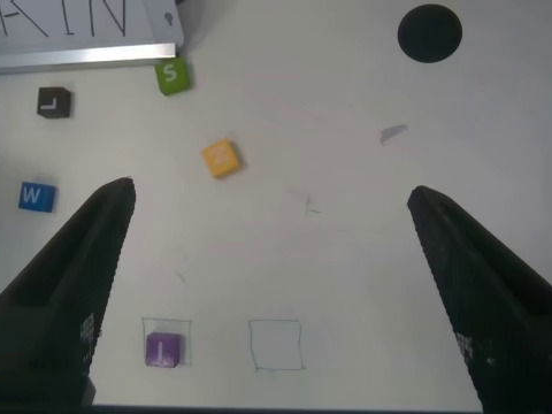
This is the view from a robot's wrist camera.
point-to-point distance pixel (261,116)–pixel (127,382) (m) = 0.304
depth of pixel (414,342) (m) = 0.355
pixel (127,382) z-depth (m) = 0.365
